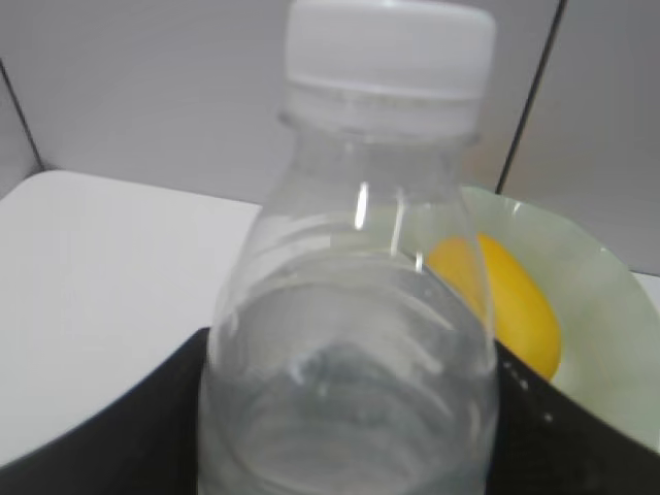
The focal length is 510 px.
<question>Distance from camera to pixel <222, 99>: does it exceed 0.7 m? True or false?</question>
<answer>False</answer>
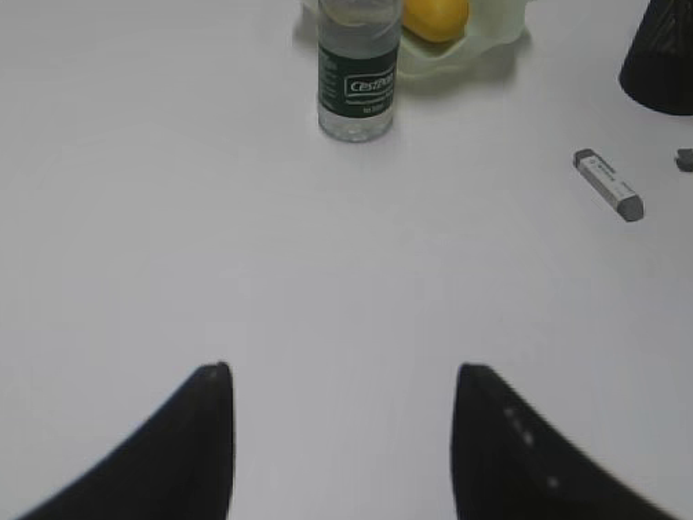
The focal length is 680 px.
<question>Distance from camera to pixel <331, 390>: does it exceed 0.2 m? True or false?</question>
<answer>True</answer>
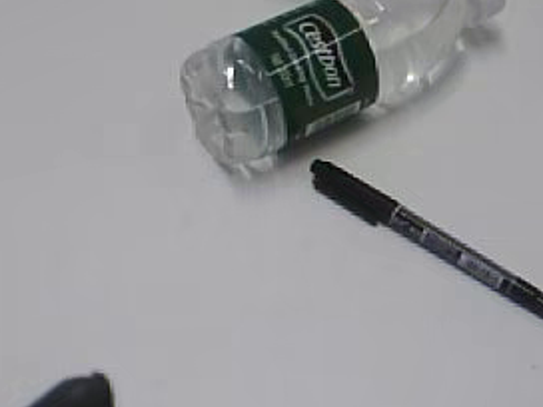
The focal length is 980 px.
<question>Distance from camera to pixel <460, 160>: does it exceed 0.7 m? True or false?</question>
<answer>False</answer>
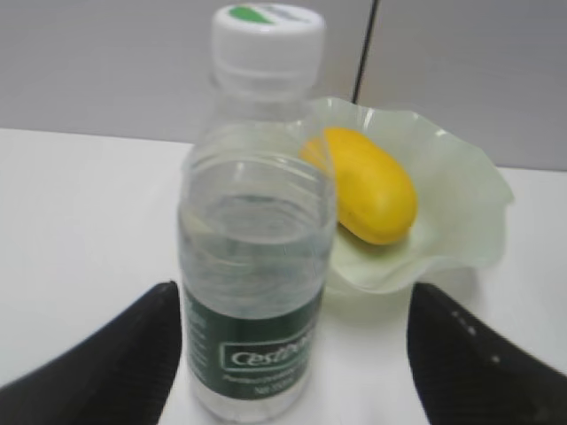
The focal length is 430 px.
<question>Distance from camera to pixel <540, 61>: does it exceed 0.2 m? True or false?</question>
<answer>True</answer>
